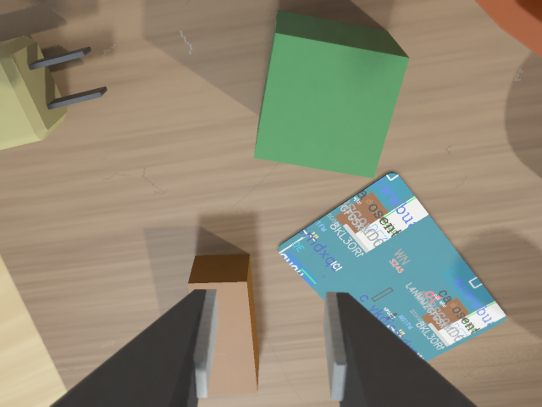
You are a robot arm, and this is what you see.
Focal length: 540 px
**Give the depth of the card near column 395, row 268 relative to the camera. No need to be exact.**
The distance between the lens and the card near column 395, row 268 is 21 cm.

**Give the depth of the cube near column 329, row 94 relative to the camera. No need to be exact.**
The distance between the lens and the cube near column 329, row 94 is 14 cm.

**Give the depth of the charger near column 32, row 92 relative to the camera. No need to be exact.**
The distance between the lens and the charger near column 32, row 92 is 16 cm.

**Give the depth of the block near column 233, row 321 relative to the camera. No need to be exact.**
The distance between the lens and the block near column 233, row 321 is 20 cm.

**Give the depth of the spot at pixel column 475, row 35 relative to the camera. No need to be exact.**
The distance between the lens and the spot at pixel column 475, row 35 is 17 cm.

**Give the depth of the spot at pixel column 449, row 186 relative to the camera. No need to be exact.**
The distance between the lens and the spot at pixel column 449, row 186 is 19 cm.

